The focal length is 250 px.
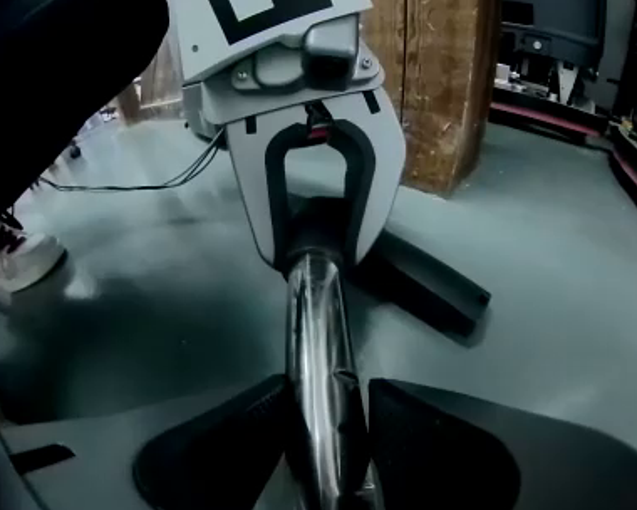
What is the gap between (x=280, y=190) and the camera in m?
0.162

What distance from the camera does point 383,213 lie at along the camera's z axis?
157 millimetres

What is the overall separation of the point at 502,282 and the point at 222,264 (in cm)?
27.5

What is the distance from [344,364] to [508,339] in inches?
5.86

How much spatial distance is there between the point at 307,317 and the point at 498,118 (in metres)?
0.798

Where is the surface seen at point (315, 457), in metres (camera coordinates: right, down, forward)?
(-0.001, 0.072, 0.077)

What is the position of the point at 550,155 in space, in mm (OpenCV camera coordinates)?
(518, -225, 422)

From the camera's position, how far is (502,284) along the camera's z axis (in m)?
0.200

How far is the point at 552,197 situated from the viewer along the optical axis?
0.973 feet

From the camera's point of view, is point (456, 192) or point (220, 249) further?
point (456, 192)

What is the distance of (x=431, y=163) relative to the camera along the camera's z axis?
284 millimetres

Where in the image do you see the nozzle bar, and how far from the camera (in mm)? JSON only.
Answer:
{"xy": [435, 284], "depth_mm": 170}

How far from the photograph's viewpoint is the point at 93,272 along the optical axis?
10.41 inches

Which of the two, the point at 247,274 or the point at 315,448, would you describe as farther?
the point at 247,274

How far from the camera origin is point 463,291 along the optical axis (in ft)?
0.550

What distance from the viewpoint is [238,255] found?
26.2 cm

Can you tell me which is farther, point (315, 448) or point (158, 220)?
point (158, 220)

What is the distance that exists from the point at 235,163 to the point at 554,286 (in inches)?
11.49

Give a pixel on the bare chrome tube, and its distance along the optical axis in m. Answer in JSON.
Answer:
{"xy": [322, 378], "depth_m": 0.098}
